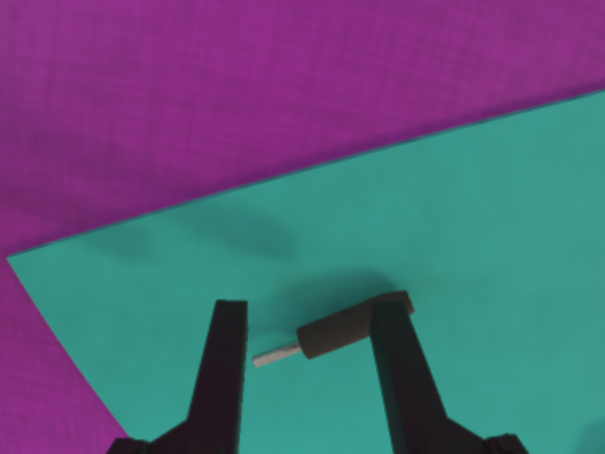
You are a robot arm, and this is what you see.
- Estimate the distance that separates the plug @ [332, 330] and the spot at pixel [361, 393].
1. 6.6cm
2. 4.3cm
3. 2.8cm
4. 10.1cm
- 2.
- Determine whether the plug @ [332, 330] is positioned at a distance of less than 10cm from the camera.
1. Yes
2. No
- 2.
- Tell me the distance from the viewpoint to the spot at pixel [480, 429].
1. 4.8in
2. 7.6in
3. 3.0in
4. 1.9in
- 2.
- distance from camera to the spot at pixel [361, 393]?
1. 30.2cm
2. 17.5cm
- 2.
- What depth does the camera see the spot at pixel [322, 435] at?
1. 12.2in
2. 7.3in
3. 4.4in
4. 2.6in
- 2.
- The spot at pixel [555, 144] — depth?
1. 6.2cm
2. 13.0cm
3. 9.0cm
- 2.
